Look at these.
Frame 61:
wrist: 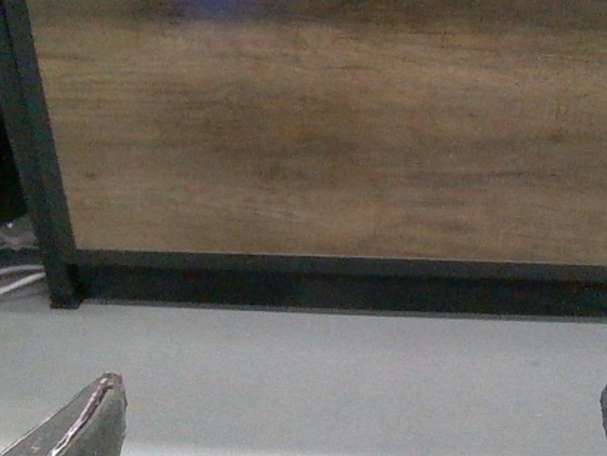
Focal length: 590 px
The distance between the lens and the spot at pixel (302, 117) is 32.4 inches.
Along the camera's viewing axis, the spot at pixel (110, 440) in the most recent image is 3.6 inches out.
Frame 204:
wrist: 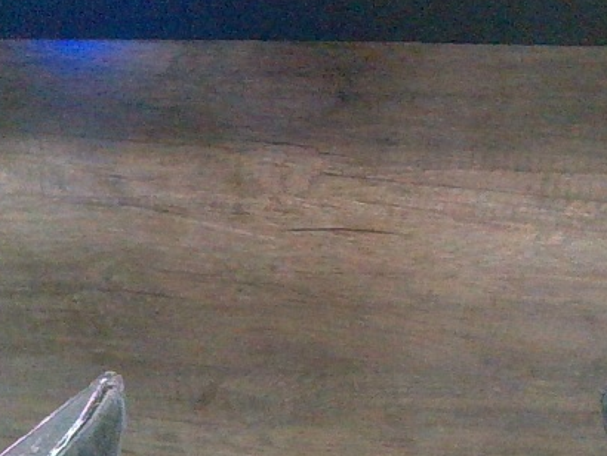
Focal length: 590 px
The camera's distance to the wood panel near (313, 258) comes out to 16.3 inches.
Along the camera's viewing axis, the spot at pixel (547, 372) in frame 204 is 17.4 inches out.
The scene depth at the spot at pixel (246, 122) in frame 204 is 14.8 inches.
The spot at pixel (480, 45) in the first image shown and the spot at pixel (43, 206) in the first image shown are 27.0 inches apart.
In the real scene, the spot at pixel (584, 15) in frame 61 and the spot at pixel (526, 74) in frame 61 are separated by 3.7 inches, point to point.
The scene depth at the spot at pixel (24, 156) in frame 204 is 15.7 inches.
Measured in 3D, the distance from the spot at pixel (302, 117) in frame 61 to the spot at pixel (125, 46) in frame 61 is 10.0 inches.
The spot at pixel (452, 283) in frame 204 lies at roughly 16.3 inches from the camera.
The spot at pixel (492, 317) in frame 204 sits 16.6 inches from the camera.
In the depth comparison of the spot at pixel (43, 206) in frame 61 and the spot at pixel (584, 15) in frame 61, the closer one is the spot at pixel (584, 15) in frame 61.
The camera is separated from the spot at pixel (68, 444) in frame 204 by 3.1 inches.
